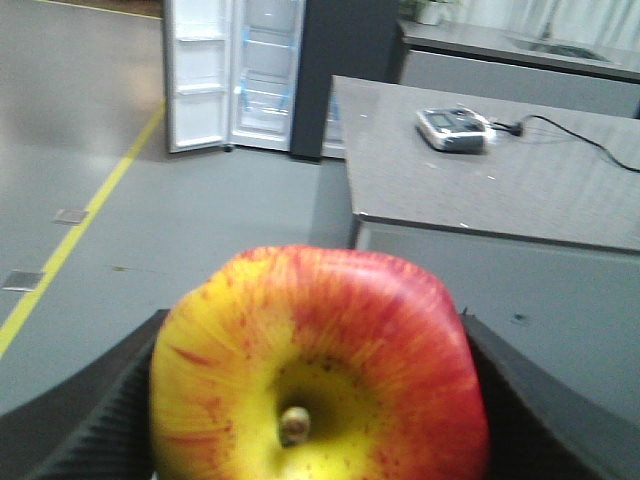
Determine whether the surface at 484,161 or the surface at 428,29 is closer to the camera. the surface at 484,161
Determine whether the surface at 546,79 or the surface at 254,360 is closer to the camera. the surface at 254,360
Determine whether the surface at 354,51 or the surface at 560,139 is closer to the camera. the surface at 560,139
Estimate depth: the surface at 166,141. 3.02 metres
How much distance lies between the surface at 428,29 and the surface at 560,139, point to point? 1.81 metres
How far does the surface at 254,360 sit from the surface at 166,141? 3.11 metres
